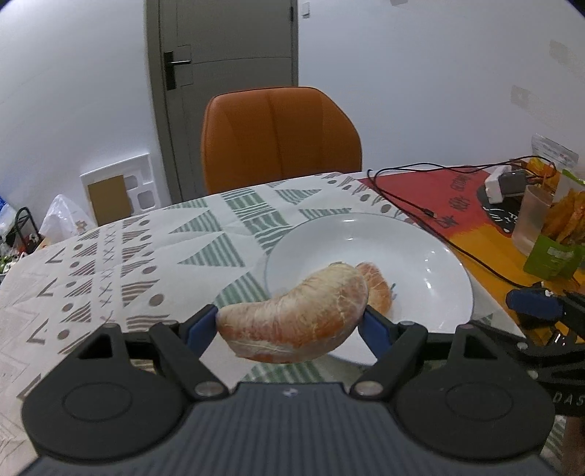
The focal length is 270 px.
Operator: Would you say the white plate located at (431,264) lies more than 19 cm from where the camera is?
Robot: Yes
Operator: Depth-wise, point (432,200) or the patterned tablecloth located at (154,249): which comes first? Answer in a sentence.
Robot: Pretty sure it's the patterned tablecloth located at (154,249).
Operator: Find the depth of point (136,41). Answer in a sentence.
Robot: The camera is 98.0 cm from point (136,41).
Operator: Given point (499,142) and the large peeled citrus segment located at (296,315), return the one farther from the camera. Answer in a sentence.
Robot: Point (499,142) is the more distant one.
Operator: How distant is point (361,196) from the large peeled citrus segment located at (296,315)? Tell me briefly.
Robot: approx 33.8 cm
Operator: Which object lies further away from the lens, the orange chair located at (278,136) or point (186,99)? Answer in a sentence.
Robot: Point (186,99) is the more distant one.
Operator: Of point (361,196) and point (482,177), which has the smaller depth? Answer in a sentence.
Robot: That's point (361,196).
